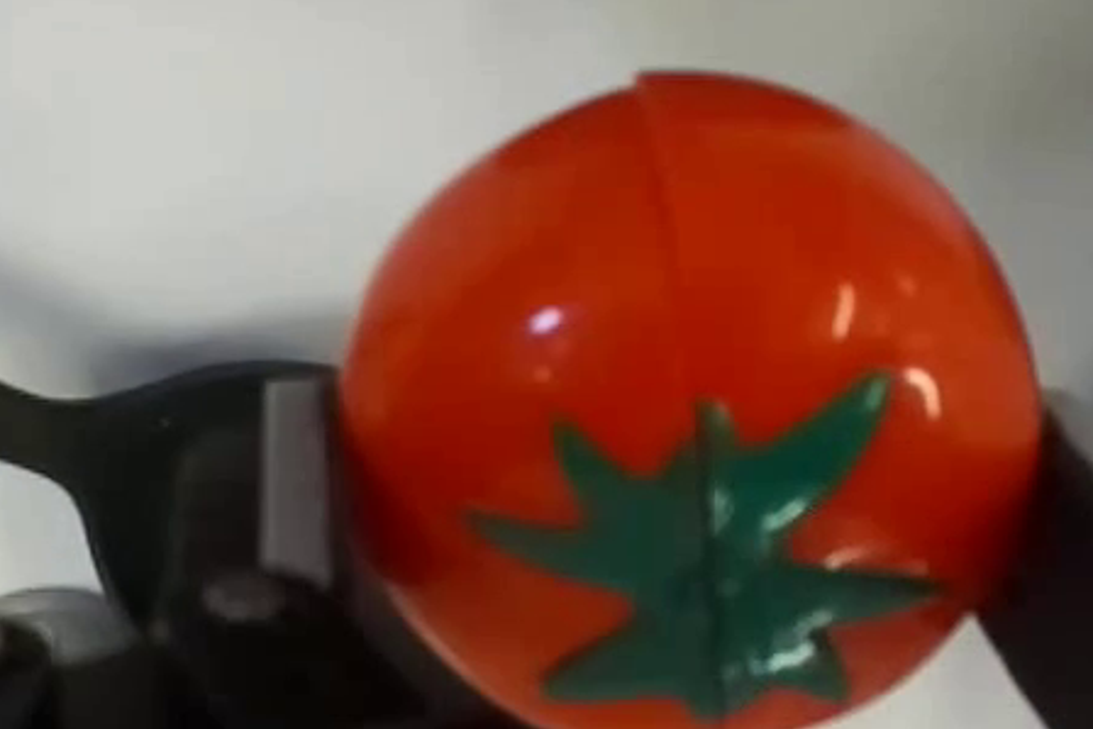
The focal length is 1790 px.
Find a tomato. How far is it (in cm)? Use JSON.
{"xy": [686, 391], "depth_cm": 14.3}
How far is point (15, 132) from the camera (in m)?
0.299
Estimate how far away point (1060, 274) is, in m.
0.357
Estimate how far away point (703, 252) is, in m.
0.144
